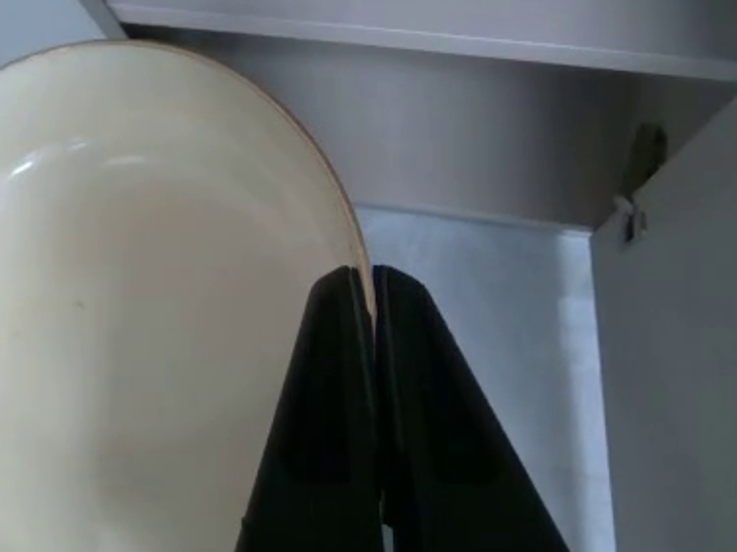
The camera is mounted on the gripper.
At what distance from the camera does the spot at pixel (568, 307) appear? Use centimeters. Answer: ~76.0 centimeters
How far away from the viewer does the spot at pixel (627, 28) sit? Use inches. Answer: ~16.6 inches
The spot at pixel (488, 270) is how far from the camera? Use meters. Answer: ~0.775 meters
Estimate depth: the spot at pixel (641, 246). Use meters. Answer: ~0.554 meters
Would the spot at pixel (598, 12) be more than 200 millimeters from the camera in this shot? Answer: Yes
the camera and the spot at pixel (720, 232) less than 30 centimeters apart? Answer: No
